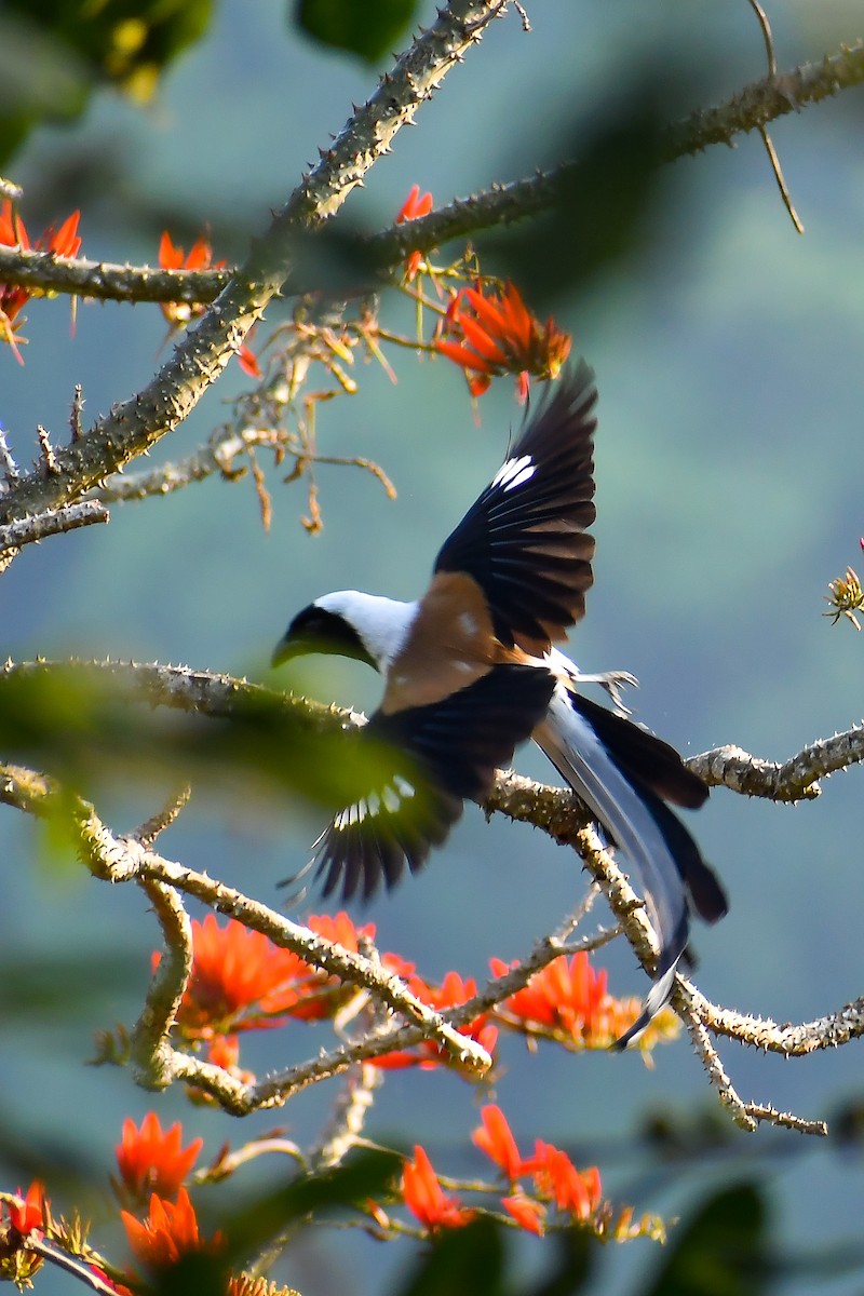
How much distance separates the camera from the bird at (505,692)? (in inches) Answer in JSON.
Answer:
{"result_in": 55.7}
